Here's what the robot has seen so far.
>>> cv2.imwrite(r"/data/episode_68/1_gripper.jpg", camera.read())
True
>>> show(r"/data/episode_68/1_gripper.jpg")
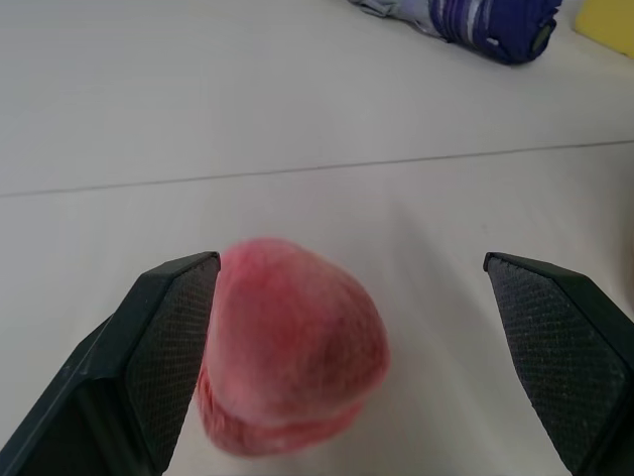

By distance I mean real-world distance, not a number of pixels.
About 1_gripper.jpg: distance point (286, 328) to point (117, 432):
5.3 cm
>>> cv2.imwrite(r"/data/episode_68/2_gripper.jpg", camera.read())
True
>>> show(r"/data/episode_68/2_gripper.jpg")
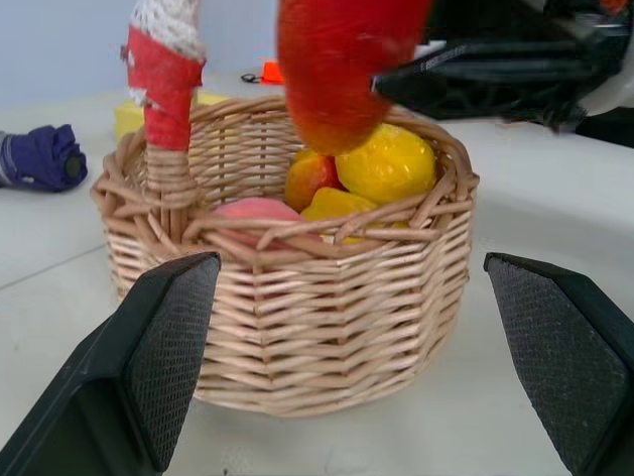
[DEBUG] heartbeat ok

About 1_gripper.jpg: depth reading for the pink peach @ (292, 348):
10.7 cm
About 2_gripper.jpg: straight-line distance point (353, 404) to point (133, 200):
13.3 cm
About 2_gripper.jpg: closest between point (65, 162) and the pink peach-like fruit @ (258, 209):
the pink peach-like fruit @ (258, 209)
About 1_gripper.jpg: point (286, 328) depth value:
10.8 cm
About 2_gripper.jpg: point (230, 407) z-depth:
18.3 cm
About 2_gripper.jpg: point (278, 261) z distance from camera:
14.4 cm
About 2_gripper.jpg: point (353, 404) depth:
18.7 cm
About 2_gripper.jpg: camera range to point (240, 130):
29.8 cm
